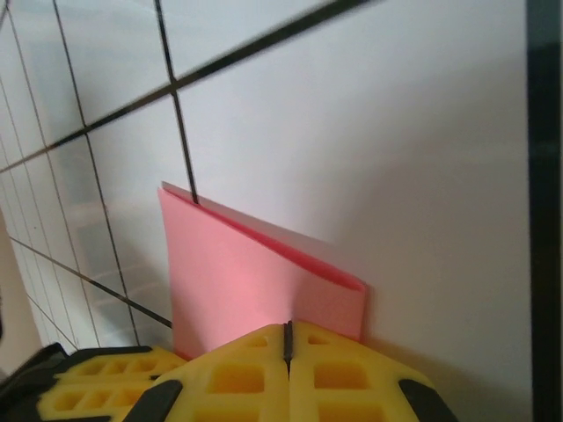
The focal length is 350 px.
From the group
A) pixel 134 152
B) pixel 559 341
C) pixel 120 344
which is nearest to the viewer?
pixel 559 341

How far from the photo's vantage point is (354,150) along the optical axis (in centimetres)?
7.3

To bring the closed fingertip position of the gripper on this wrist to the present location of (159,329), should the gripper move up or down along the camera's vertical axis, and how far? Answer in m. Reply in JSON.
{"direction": "down", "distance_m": 0.025}

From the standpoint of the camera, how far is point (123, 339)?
0.23 metres

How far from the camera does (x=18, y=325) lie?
601mm

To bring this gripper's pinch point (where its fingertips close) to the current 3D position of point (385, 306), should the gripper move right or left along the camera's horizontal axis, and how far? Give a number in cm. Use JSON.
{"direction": "right", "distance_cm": 2.1}

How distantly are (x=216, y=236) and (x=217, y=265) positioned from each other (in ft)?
0.04

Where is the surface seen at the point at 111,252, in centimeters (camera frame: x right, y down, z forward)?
(-10.1, 2.3, 20.5)

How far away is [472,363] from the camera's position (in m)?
0.07

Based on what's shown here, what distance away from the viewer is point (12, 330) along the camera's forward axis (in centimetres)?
59.7

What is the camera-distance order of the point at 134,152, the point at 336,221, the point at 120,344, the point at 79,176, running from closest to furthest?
the point at 336,221 → the point at 134,152 → the point at 79,176 → the point at 120,344

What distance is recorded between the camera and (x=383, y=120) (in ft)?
0.22

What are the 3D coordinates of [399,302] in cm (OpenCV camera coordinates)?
(2.5, 1.9, 7.4)

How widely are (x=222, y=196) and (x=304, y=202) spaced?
35 mm

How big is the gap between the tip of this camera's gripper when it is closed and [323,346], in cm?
2.0

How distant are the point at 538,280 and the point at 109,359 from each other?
0.17 metres

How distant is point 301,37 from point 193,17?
1.67 inches

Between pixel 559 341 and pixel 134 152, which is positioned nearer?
pixel 559 341

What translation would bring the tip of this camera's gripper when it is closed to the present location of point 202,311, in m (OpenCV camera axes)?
(-0.033, 0.004, 0.045)

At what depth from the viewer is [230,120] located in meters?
0.10

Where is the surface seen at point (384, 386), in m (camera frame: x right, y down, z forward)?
(0.018, 0.030, 0.061)

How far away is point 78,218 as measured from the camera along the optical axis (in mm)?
238

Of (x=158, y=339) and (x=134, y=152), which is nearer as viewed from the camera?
(x=134, y=152)

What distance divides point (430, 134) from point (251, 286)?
71 mm

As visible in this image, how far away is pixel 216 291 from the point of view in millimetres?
126

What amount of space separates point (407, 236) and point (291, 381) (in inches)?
1.39
